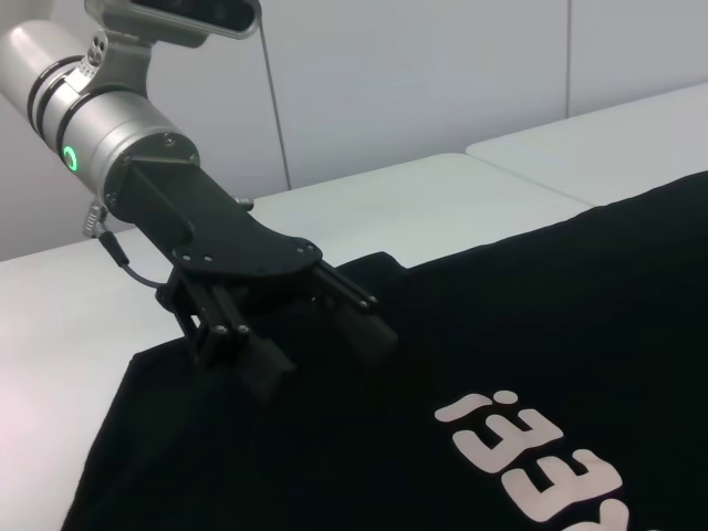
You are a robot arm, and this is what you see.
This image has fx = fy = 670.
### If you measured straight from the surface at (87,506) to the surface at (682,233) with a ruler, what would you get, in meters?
About 0.466 meters, straight-line.

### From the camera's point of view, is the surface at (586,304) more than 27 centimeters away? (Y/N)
Y

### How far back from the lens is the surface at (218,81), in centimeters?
76.4 centimeters.

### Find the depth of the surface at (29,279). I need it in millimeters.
The depth is 633 millimeters.

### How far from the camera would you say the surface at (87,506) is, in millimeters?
Around 346 millimeters.

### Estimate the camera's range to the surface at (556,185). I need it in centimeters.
Close to 68.6 centimeters.

